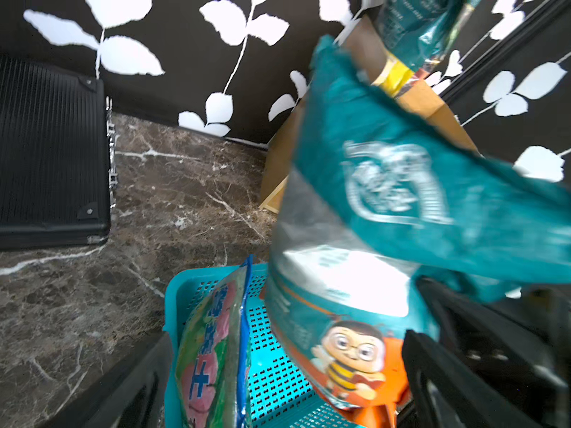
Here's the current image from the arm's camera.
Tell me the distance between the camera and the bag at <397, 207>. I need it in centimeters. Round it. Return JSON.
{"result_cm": 13}
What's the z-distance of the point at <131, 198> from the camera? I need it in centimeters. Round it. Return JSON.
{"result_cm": 44}
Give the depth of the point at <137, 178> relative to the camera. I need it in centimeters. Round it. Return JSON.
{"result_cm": 46}
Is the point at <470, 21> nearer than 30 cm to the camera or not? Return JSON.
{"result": false}
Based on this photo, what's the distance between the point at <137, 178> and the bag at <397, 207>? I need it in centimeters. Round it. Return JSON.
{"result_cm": 48}
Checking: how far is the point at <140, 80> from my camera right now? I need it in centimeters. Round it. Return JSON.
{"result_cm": 49}
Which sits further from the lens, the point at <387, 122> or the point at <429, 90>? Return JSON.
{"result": "point at <429, 90>"}
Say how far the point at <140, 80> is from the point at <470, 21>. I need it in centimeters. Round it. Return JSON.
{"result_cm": 81}
